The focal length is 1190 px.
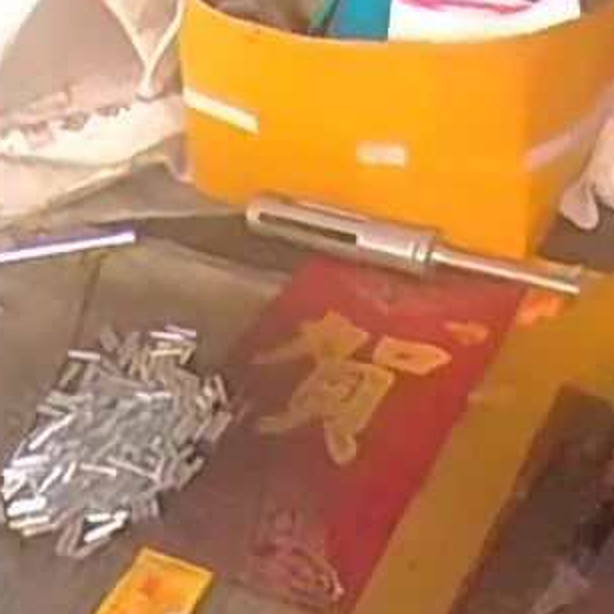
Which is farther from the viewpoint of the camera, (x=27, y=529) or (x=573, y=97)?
(x=573, y=97)

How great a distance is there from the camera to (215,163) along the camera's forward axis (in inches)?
19.62

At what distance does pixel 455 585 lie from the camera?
0.359m

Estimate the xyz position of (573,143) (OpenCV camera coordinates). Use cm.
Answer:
(10.0, -6.2, 43.9)

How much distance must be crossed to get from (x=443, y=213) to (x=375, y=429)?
4.06 inches

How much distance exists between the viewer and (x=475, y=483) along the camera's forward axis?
0.383 meters

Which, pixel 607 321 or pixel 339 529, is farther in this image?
pixel 607 321

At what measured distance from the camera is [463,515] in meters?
0.374

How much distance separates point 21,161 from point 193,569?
0.793ft

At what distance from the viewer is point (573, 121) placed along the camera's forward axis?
1.419 feet

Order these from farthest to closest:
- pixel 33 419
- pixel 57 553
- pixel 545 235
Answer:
pixel 545 235 → pixel 33 419 → pixel 57 553

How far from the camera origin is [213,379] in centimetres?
41.4

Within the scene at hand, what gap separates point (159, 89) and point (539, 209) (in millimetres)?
193

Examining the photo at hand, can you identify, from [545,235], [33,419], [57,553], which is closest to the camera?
[57,553]

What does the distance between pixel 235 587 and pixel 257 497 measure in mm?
33

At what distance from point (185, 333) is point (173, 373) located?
0.083 ft

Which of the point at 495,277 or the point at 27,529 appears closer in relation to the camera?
the point at 27,529

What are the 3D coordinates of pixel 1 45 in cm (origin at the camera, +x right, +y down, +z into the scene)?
(-14.1, -12.1, 54.9)

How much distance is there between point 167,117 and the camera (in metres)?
0.552

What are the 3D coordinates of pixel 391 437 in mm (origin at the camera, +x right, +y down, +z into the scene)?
(28, 43, 396)

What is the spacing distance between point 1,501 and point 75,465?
0.98 inches

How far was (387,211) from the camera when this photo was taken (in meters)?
0.464

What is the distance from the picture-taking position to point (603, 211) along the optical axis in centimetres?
47.9
